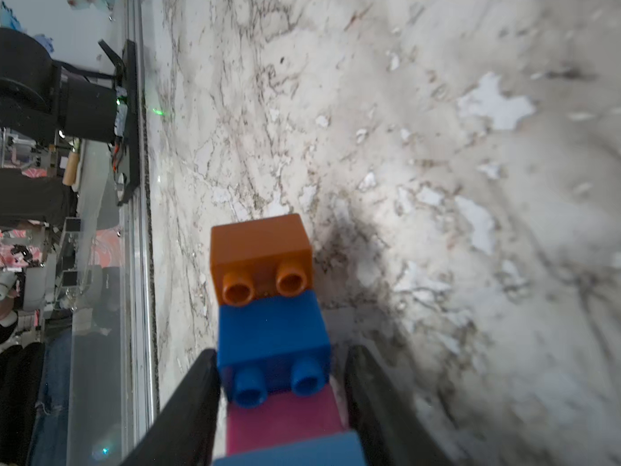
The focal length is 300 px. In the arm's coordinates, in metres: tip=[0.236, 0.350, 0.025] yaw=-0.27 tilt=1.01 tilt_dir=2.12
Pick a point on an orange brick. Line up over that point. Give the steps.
Orange brick: pixel (266, 264)
Where the gripper would land: (277, 368)
Offset right in the image ≈ 0.004 m
Offset up in the image ≈ 0.030 m
Image right, in the arm's axes = (cos(yaw), sin(yaw)) = (cos(-0.27), sin(-0.27)) = (0.964, -0.267)
Image up, in the arm's axes = (-sin(yaw), cos(yaw)) = (0.267, 0.964)
Move = offset right * image right + offset up * image up = 0.004 * (0.964, -0.267) + 0.030 * (0.267, 0.964) = (0.012, 0.028) m
Goal = tip + move = (0.236, 0.350) + (0.012, 0.028) = (0.248, 0.378) m
Length of the move = sqrt(0.012^2 + 0.028^2) = 0.030 m
Lined up already (within 0.02 m)? 0.030 >= 0.02, so no
